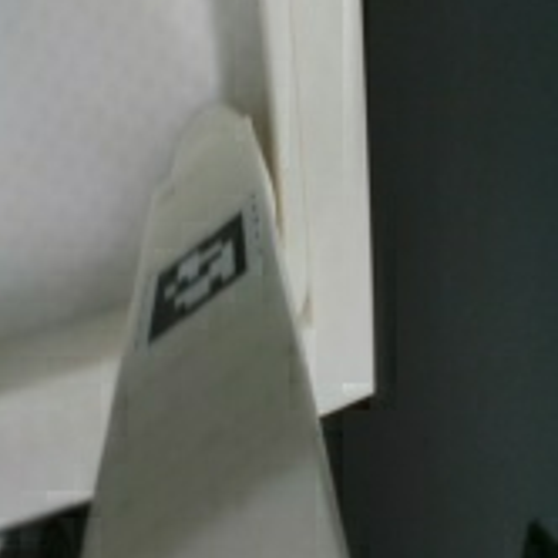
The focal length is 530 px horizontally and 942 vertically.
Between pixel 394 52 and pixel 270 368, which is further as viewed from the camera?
pixel 394 52

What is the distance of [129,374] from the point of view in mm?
97

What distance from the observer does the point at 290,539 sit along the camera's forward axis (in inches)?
2.73

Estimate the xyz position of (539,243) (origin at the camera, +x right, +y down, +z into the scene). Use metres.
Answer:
(0.105, -0.008, 0.217)

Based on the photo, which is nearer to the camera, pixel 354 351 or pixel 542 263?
pixel 354 351

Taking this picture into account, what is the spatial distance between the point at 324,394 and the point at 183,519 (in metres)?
0.121

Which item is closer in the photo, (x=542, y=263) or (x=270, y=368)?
(x=270, y=368)

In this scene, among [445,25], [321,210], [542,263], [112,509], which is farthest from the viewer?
[542,263]

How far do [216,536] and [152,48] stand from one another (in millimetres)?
131

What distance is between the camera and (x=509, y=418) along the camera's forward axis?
23.3 cm

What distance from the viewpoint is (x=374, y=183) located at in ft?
0.658

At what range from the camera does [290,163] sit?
16.8 centimetres

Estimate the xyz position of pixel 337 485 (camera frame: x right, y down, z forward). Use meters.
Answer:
(0.025, 0.050, 0.226)

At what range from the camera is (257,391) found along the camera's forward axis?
0.079m

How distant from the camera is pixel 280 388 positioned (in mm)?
77

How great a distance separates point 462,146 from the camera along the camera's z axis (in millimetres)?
203

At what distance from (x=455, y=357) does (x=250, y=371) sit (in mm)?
160

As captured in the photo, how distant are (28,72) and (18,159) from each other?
1.7 cm

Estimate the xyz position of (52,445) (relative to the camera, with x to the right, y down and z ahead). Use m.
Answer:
(-0.076, 0.031, 0.176)

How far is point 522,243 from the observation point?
216 millimetres

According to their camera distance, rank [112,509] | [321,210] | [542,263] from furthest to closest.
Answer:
[542,263] → [321,210] → [112,509]

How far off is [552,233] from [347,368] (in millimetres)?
96
